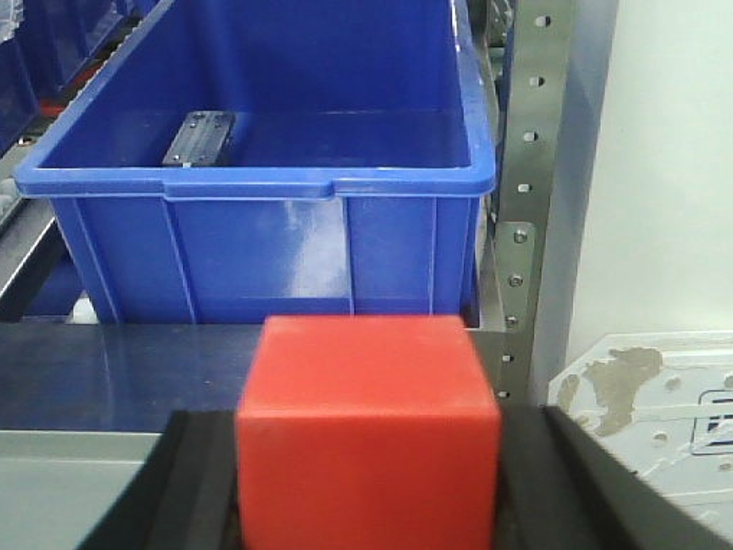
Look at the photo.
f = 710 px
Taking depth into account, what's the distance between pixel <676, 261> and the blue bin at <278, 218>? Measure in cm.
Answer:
roughly 44.4cm
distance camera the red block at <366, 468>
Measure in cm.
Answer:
roughly 8.9cm
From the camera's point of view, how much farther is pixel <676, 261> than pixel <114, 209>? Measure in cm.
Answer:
roughly 22.2cm
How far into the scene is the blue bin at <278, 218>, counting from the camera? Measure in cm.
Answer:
roughly 51.2cm
